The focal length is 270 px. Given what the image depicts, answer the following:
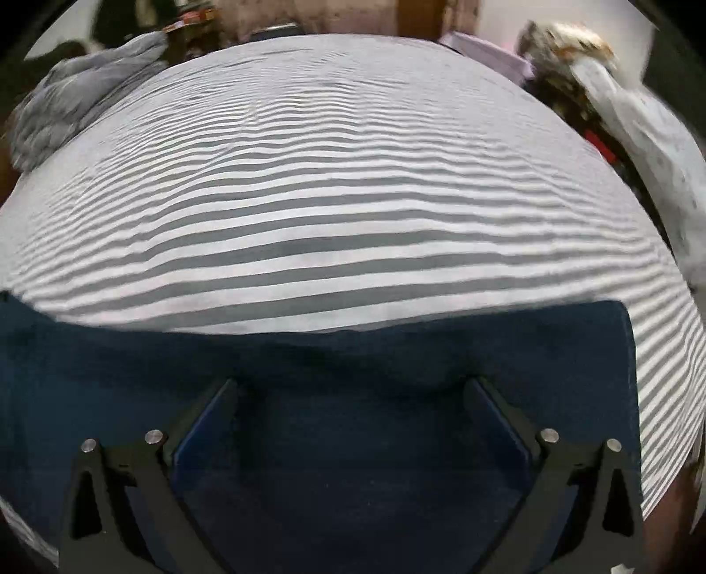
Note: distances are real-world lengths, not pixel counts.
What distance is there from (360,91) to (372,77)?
97mm

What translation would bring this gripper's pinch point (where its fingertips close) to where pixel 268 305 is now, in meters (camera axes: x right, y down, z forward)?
(-0.050, -0.032, 0.025)

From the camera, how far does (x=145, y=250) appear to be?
0.173m

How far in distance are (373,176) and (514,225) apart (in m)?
0.130

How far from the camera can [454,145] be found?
25.3cm

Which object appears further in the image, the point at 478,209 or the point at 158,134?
the point at 158,134

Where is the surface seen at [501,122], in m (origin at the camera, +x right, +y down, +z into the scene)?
(0.236, -0.278, 0.315)

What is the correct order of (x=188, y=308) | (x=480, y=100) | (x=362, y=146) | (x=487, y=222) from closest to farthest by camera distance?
(x=188, y=308) < (x=487, y=222) < (x=362, y=146) < (x=480, y=100)

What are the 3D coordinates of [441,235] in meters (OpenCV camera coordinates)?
(0.066, -0.045, 0.187)

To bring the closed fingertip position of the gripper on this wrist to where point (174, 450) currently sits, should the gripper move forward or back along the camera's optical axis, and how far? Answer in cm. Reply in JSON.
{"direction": "back", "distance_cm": 6.9}

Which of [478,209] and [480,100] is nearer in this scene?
[478,209]

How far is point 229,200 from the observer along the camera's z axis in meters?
0.197

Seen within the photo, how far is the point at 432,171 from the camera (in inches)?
8.87

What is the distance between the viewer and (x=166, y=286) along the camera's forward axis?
0.159 meters

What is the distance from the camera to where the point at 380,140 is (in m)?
0.247

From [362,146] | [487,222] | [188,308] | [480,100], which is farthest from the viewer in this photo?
[480,100]

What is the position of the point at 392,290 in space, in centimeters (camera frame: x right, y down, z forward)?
(2.5, -0.4, 16.3)

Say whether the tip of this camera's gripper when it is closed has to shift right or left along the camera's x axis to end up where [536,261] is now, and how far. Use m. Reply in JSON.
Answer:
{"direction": "right", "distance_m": 0.149}

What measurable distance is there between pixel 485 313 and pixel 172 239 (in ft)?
0.767

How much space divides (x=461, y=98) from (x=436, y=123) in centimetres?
16.5

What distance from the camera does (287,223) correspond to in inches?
7.32

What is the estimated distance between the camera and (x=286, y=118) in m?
0.269

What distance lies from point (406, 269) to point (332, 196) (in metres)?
0.084

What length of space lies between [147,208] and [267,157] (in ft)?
0.424

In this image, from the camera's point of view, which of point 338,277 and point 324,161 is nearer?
point 338,277

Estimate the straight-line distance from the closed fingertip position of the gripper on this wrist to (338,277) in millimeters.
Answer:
62

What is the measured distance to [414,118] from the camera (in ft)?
0.923
